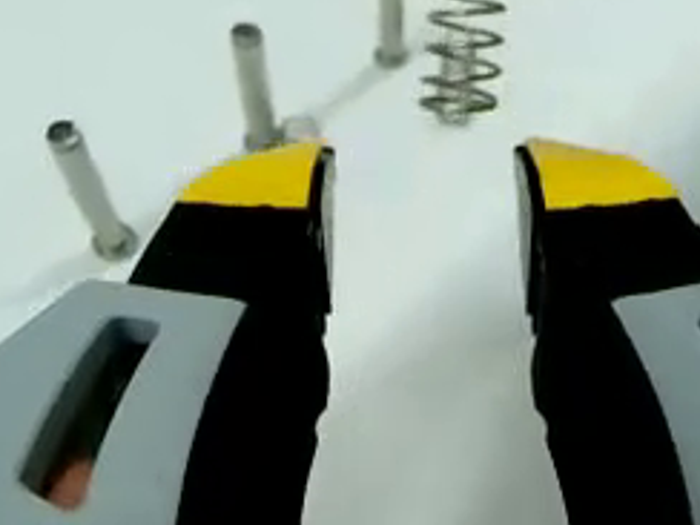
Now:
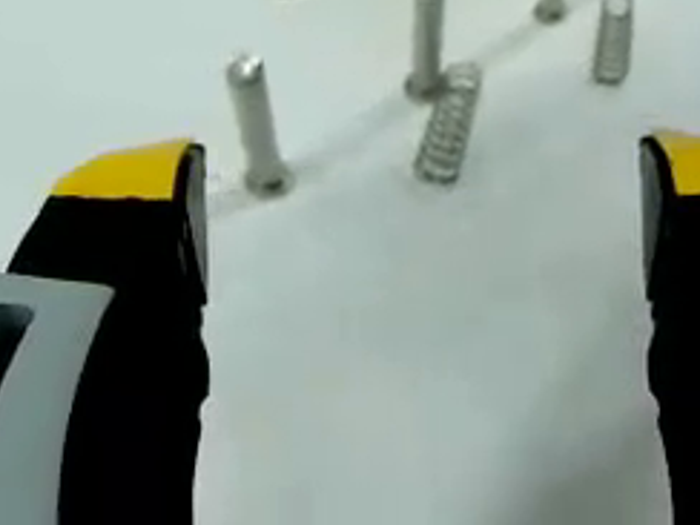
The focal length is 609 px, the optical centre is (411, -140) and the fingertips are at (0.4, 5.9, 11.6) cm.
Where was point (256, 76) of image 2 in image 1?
[76, 141]
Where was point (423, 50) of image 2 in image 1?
[253, 105]
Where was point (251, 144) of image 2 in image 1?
[88, 209]
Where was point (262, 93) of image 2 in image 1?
[85, 158]
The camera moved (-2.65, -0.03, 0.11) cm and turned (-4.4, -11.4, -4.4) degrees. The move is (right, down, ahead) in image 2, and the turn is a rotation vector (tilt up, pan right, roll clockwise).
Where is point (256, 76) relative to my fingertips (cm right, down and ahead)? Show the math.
Match in image 1: (76, 141)
Lens distortion: too large to triangulate
Depth ≈ 16.5 cm
Right of the camera ≈ -4.5 cm
Down from the camera ≈ 6.3 cm
From the fingertips = (right, down, depth) - fingertips = (-4.5, 6.3, 16.5) - (0.4, 5.9, 11.6) = (-4.9, 0.4, 4.9) cm
Is that point where the fingertips would close? no
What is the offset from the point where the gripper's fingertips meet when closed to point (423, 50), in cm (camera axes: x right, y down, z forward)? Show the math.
Match in image 1: (253, 105)
Lens distortion: too large to triangulate
Depth ≈ 22.2 cm
Right of the camera ≈ 0.4 cm
Down from the camera ≈ 7.2 cm
From the fingertips = (right, down, depth) - fingertips = (0.4, 7.2, 22.2) - (0.4, 5.9, 11.6) = (0.0, 1.3, 10.6) cm
Is that point where the fingertips would close? no
